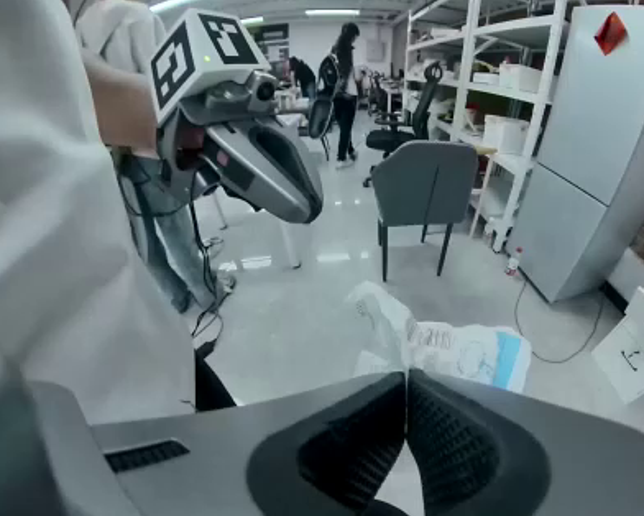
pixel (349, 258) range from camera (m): 1.95
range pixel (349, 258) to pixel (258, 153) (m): 1.76
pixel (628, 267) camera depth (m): 0.94
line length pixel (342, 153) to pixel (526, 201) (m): 2.73
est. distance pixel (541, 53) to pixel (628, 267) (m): 2.26
